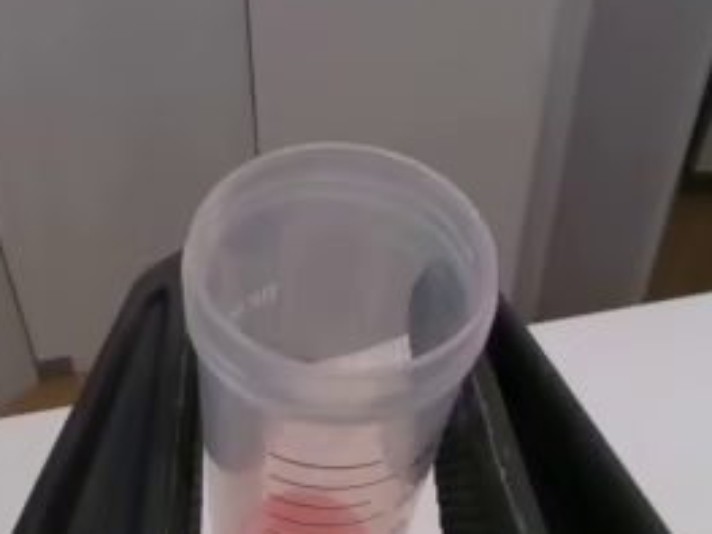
Range to the point at <577, 169>? A rough figure will do.
1335 millimetres.
I'd like the distance from the camera to the point at <583, 215>. A rough figure will do.
Close to 1386 millimetres.
Estimate depth: the point at <523, 17>. A rough figure will do.
It's about 979 millimetres away.
depth of the point at <101, 231>
A rough figure will do.
Roughly 1279 millimetres from the viewpoint.
The point at <90, 36> is less than 440 millimetres from camera, true? True or false?
false
Let me know the depth of the point at <315, 220>. A rough figure will do.
The depth is 108 millimetres.
Based on this photo, what's the distance between the point at <583, 215> and the point at <523, 17>? A rough figure will do.
It comes to 476 millimetres.
